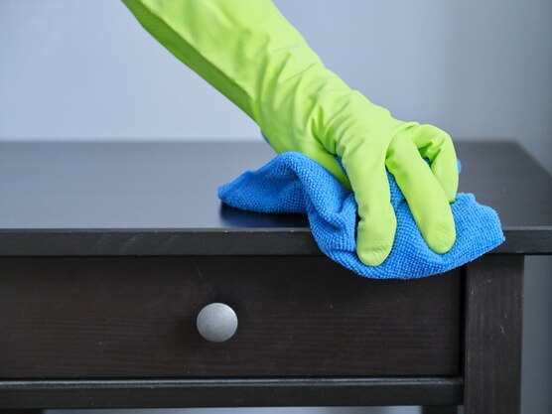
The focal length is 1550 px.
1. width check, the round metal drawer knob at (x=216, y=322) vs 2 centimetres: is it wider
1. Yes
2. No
1. Yes
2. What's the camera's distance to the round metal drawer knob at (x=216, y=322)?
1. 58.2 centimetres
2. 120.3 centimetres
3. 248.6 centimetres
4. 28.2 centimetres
2. 120.3 centimetres
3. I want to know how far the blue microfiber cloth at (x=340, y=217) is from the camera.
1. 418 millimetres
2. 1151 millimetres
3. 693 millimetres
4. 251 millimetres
2. 1151 millimetres
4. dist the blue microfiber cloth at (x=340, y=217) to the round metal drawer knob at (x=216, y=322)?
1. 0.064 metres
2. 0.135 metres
2. 0.135 metres
